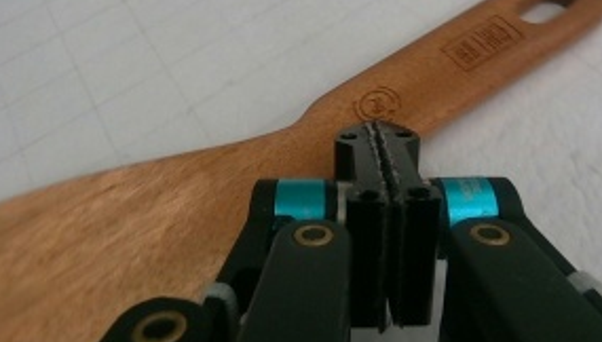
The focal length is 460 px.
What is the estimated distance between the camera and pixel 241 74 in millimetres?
137

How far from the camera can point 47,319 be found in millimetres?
98

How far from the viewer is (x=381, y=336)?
98mm

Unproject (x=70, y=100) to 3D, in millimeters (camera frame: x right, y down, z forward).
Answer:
(-71, -22, 144)

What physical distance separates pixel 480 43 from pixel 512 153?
1.24 inches

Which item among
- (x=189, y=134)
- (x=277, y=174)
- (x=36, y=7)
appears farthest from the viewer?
(x=36, y=7)

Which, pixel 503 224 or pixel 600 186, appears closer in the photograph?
pixel 503 224

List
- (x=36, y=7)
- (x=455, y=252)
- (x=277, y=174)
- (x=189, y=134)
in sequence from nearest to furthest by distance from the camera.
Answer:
(x=455, y=252), (x=277, y=174), (x=189, y=134), (x=36, y=7)

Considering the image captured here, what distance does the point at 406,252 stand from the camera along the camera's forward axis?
7.2 cm

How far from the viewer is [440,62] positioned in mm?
119

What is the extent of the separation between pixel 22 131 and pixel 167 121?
1.82 inches

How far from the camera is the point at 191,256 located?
0.323ft

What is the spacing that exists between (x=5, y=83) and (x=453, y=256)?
0.498ft

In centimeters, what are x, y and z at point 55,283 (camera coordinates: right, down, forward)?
(-5.2, 2.4, 10.1)

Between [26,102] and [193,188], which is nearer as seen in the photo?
[193,188]

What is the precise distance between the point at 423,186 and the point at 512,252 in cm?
1.7

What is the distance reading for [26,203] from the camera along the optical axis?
0.125 meters

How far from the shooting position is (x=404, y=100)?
112 millimetres

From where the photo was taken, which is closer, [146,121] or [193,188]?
[193,188]

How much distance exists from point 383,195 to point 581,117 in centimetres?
7.3

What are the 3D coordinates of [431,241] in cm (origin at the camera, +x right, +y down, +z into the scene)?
(2.1, 1.1, 7.2)

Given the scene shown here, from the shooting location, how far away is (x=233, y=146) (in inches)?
4.25

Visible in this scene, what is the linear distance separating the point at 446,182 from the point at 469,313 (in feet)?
0.073
